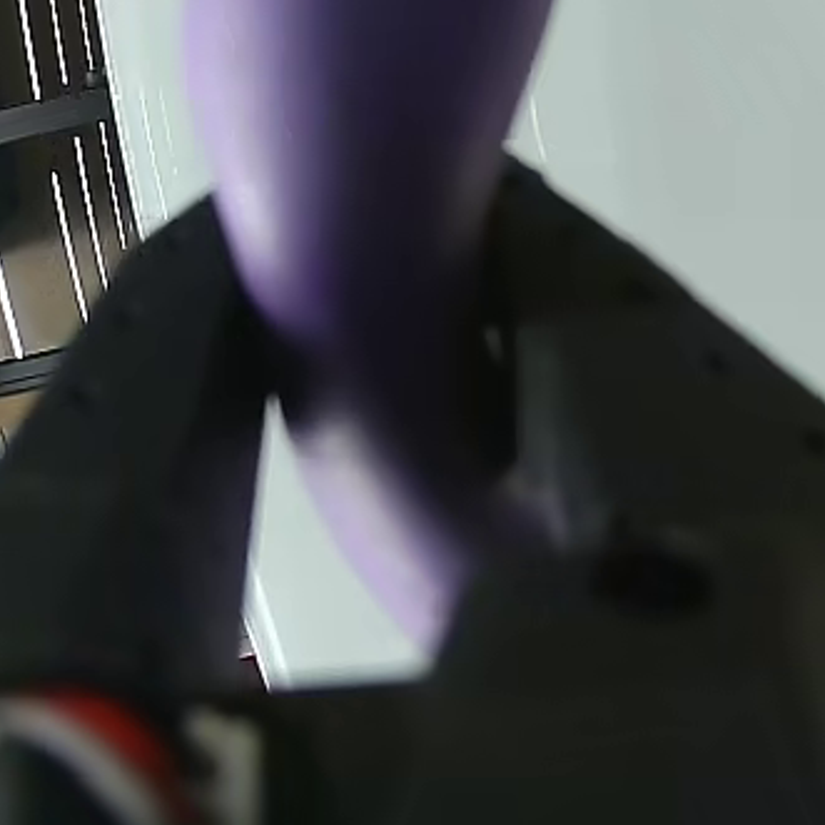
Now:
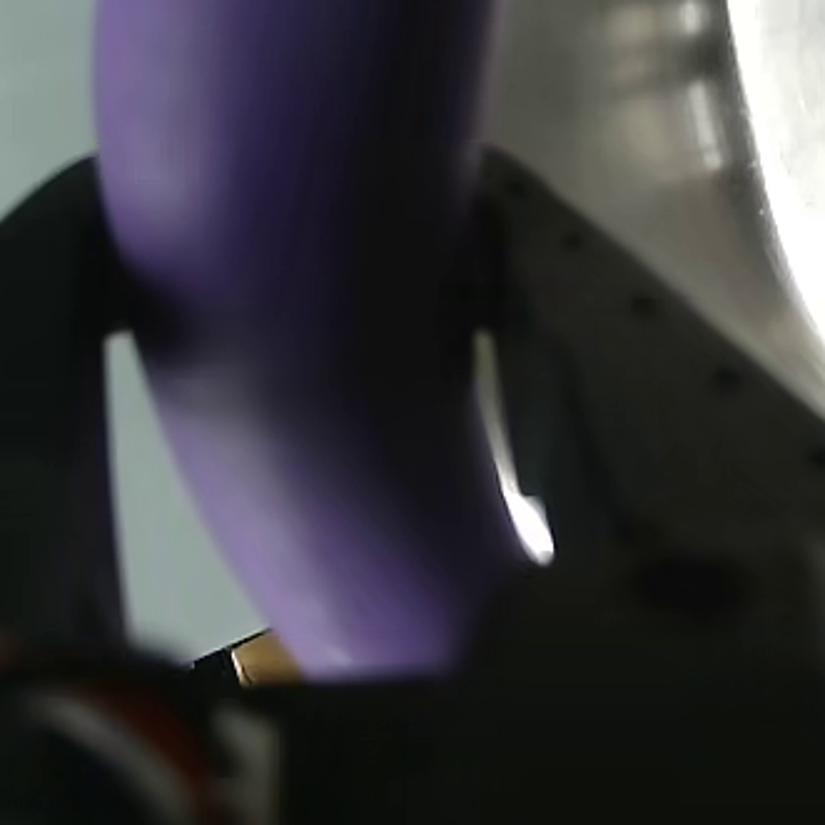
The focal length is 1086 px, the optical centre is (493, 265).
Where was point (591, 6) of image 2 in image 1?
out of view
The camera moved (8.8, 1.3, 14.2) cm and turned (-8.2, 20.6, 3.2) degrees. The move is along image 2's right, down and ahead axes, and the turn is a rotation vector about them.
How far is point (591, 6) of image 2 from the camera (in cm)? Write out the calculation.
In image 1: out of view, so can't triangulate
Estimated depth ~ 23.2 cm
